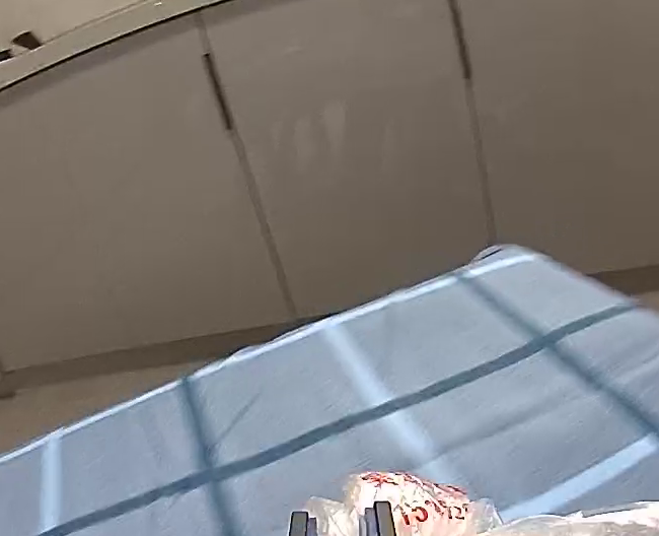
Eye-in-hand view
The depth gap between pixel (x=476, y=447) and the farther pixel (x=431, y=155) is 81.6 cm.
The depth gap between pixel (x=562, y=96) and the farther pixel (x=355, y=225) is 16.6 cm.
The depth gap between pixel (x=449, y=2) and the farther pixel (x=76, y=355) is 44.0 cm.
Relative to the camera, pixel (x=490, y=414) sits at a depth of 32.0 cm.
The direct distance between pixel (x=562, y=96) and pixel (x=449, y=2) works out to 25.7 cm.
